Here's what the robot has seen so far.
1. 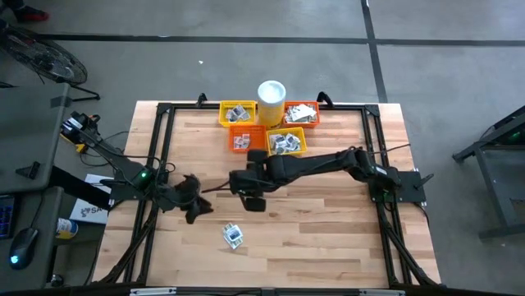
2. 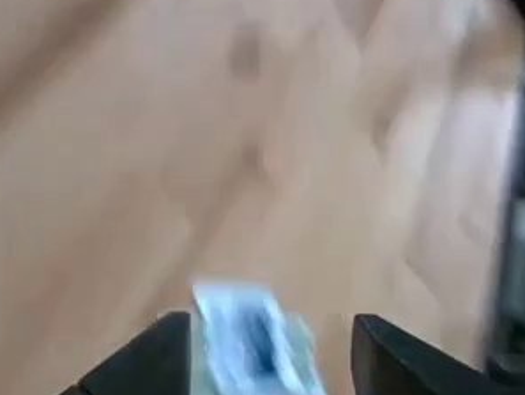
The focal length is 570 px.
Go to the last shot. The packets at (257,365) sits 25.6cm from the camera.
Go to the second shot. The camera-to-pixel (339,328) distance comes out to 30.8cm.
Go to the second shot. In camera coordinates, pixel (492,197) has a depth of 48.1cm.
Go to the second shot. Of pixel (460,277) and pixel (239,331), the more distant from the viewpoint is pixel (460,277).
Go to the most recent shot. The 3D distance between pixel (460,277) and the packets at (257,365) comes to 20.8cm.
